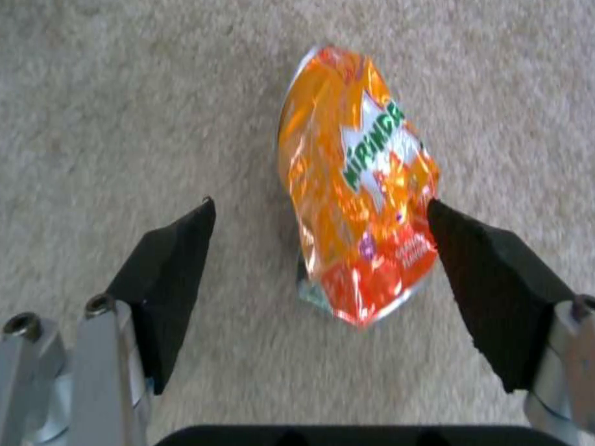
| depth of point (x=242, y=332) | 14 cm |
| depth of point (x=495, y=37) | 19 cm |
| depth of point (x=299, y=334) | 14 cm |
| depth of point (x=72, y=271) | 13 cm |
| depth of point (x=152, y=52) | 14 cm |
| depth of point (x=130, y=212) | 13 cm |
